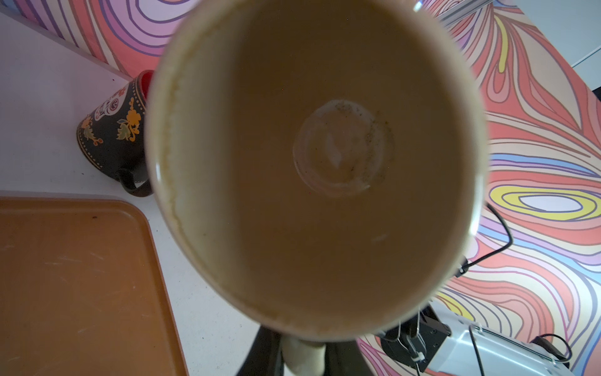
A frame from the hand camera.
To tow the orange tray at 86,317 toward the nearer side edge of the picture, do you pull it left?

yes

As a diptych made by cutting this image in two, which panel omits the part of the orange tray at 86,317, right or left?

right

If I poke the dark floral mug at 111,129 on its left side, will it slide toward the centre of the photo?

yes

